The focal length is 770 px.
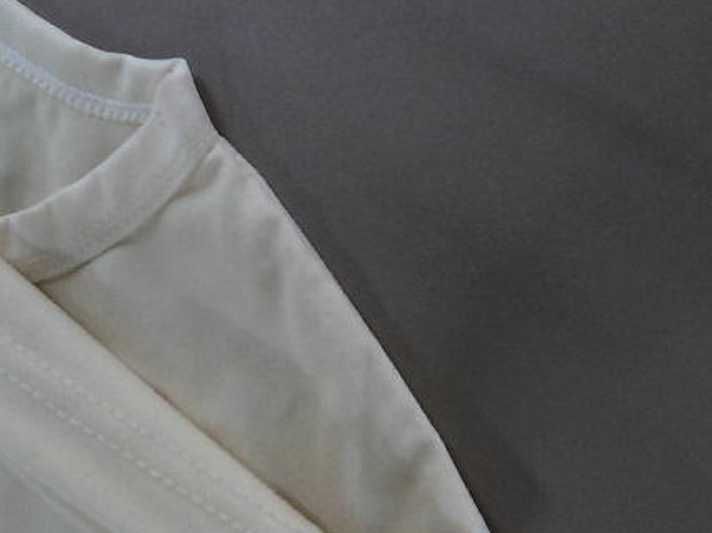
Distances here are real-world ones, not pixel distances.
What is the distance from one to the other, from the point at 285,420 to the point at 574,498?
0.228 feet

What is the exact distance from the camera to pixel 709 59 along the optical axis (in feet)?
0.549

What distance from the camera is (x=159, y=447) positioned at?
18.6cm

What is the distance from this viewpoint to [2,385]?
0.194m

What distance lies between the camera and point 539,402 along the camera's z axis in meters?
0.179

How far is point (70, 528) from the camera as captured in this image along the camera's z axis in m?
0.200

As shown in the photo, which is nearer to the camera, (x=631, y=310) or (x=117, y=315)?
(x=631, y=310)

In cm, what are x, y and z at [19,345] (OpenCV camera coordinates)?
(-8.6, 2.0, 19.5)

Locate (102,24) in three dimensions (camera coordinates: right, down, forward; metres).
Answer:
(-0.065, -0.062, 0.194)

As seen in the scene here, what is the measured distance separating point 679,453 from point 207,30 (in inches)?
5.84

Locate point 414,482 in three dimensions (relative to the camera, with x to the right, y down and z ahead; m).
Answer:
(0.014, 0.050, 0.183)

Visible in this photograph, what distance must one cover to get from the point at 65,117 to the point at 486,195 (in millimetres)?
110

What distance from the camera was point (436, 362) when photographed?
18.3 centimetres

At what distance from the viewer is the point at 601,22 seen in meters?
0.171

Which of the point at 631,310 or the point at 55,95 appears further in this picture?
the point at 55,95

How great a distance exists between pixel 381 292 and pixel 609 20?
80 millimetres

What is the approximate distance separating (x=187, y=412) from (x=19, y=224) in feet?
0.219

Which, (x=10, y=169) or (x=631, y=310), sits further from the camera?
(x=10, y=169)

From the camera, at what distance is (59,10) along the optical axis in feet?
0.645

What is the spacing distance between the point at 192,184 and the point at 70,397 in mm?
61

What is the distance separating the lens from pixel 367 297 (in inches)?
7.30
